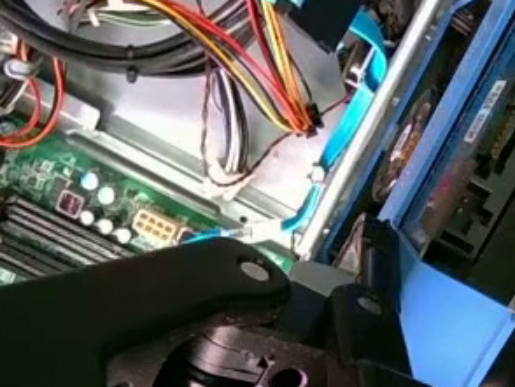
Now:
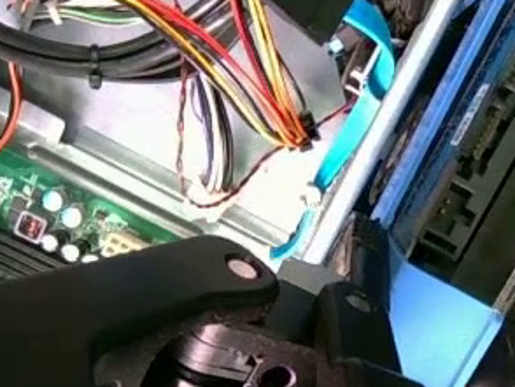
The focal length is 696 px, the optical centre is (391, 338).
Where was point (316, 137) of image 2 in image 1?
[320, 125]
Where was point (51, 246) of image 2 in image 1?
[88, 220]
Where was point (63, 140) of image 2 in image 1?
[98, 128]
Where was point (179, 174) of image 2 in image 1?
[201, 157]
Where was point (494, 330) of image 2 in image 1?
moved
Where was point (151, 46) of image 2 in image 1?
[179, 46]
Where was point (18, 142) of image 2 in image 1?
[59, 130]
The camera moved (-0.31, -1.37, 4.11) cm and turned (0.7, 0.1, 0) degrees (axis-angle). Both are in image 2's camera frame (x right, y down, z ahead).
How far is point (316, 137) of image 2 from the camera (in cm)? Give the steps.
Same point in image 1: (320, 125)
Lens distortion: small
With the camera's turn undone = (320, 125) rotated by (-0.7, -0.1, 0) degrees = (319, 134)
Parallax in x = 319 - 316 = 3 px, too small to triangulate
Estimated depth ≈ 27.9 cm
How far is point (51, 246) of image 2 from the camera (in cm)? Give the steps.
Same point in image 1: (88, 220)
Lens distortion: small
With the camera's turn undone = (88, 220) rotated by (-0.7, -0.1, 0) degrees = (87, 229)
Parallax in x = 87 - 51 = 36 px
Pixels from centre = 87 - 391 = -304 px
Depth = (focal length × move right - pixels from centre × move ahead) / parallax = (696 × (-0.31) - (-304) × 4.11) / 36 = (-215.76 - (-1249.44)) / 36 = 1033.68 / 36 = 28.7 cm
